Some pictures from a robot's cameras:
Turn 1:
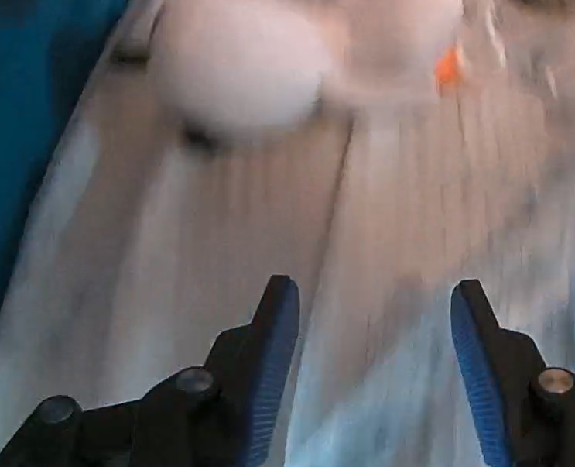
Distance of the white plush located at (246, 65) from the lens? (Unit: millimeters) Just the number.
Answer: 152
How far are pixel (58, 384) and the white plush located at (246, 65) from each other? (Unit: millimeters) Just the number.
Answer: 125
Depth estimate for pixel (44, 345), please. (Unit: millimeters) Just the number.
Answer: 149
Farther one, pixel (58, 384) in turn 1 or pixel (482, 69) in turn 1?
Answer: pixel (482, 69) in turn 1
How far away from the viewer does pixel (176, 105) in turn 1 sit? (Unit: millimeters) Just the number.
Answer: 159
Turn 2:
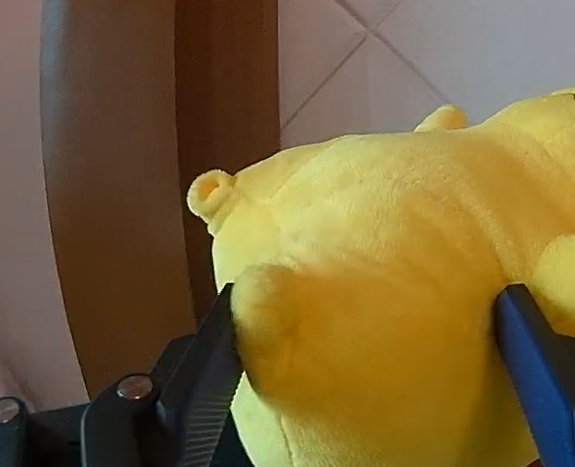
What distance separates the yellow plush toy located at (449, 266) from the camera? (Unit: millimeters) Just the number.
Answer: 104
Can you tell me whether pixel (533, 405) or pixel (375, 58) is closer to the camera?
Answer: pixel (533, 405)
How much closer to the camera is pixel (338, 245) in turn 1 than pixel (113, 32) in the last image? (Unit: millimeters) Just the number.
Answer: 480
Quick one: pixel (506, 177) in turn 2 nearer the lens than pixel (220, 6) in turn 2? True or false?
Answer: true
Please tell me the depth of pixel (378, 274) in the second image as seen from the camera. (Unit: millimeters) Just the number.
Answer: 103
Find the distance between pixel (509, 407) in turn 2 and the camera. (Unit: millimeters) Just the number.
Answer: 104
